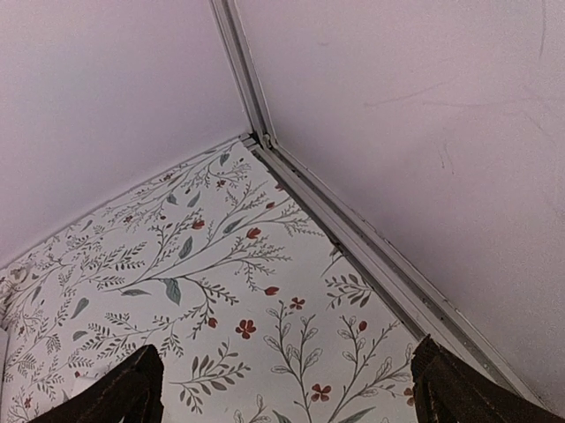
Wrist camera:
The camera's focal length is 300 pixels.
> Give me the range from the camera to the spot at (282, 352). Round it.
Approximately 0.20 metres.
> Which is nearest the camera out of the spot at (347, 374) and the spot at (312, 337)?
The spot at (347, 374).
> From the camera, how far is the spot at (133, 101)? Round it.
Approximately 0.41 metres.
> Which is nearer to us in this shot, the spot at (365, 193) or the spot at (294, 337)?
The spot at (294, 337).
